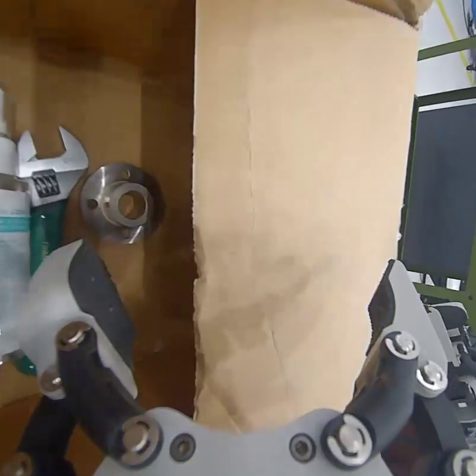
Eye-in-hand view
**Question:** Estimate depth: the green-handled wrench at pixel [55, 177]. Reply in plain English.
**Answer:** The distance between the lens and the green-handled wrench at pixel [55, 177] is 168 mm.

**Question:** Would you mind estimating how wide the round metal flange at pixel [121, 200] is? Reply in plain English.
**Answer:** The physical width of the round metal flange at pixel [121, 200] comes out to 57 mm.

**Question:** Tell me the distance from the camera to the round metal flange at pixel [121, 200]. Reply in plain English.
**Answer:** The camera is separated from the round metal flange at pixel [121, 200] by 199 mm.

